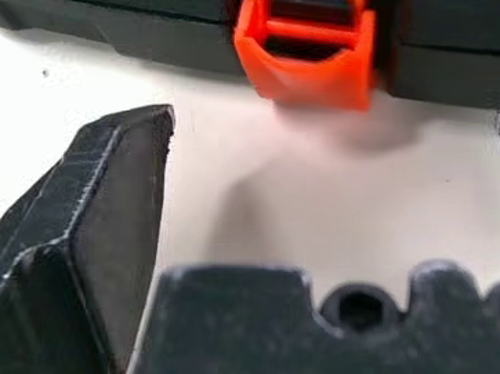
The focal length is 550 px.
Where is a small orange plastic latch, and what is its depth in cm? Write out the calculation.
Pixel: (336, 82)
Endpoints: (235, 33), (373, 47)
Size in pixels = sqrt((373 - 235)^2 + (47 - 33)^2) = 139 px
True size ≈ 2.7 cm
Depth = focal length * true size / size in pixels = 550 * 2.7 / 139 = 10.7 cm
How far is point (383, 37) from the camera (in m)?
0.118
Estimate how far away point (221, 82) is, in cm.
14.4
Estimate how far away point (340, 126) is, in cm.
13.3
